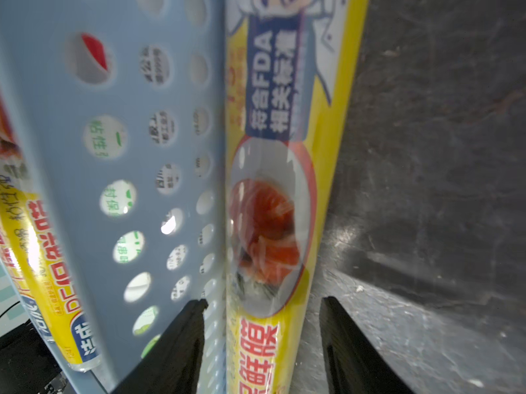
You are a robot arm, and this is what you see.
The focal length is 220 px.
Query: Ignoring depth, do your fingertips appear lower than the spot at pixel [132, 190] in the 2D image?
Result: Yes.
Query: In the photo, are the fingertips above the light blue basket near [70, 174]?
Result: No.
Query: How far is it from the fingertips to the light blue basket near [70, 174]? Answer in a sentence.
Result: Distance from the claw tips to the light blue basket is estimated at 0.083 m.
